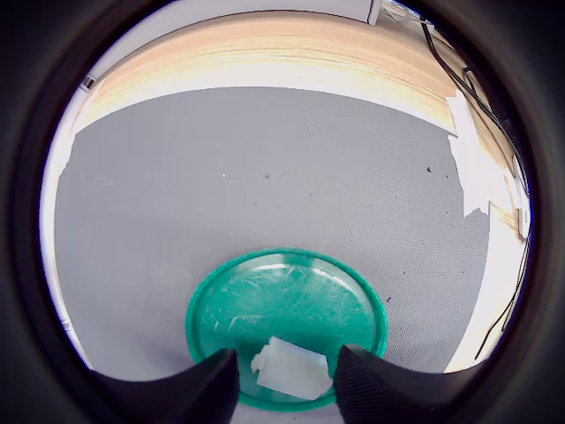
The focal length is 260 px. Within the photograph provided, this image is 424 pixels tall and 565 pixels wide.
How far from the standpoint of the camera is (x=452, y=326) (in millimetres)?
85

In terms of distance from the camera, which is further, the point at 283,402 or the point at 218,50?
the point at 218,50

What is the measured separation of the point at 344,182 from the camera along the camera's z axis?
9.5 centimetres

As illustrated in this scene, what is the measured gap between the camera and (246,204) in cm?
9.7

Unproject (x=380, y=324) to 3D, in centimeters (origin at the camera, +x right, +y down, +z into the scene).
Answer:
(3.9, 4.3, 8.5)

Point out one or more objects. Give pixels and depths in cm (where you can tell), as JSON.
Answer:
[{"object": "white terminal", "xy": [292, 369]}, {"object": "green lid", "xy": [296, 287], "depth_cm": 9.0}]

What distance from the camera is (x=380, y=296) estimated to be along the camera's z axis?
9.1cm

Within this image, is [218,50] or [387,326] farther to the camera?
[218,50]

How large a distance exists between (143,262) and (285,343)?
0.07m

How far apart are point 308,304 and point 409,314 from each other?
4.8 centimetres

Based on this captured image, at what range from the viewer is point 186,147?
0.10 meters

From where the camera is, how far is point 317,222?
9.5 centimetres

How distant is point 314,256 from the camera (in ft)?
0.29

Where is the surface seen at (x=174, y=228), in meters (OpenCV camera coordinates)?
(-0.048, 0.004, 0.099)

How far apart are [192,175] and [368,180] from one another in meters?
0.07

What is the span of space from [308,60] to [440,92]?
0.282 ft

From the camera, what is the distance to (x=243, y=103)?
10.1cm
